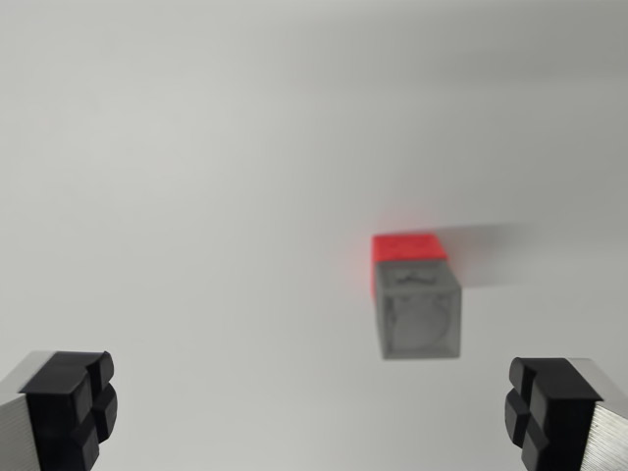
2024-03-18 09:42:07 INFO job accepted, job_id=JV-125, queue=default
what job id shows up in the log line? the job id is JV-125.
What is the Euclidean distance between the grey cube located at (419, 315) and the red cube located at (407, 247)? about 8.2 centimetres
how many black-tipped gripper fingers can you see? two
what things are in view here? a grey cube, a red block right behind it, and the two fingers of a gripper.
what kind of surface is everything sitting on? it's a plain, smooth, pale grey surface.
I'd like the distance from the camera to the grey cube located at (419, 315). about 33.9 centimetres
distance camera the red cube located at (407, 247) about 40.8 centimetres
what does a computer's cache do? it keeps recently or often used data close at hand so it can be fetched faster.
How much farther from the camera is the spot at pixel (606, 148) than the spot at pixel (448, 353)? about 5.6 centimetres
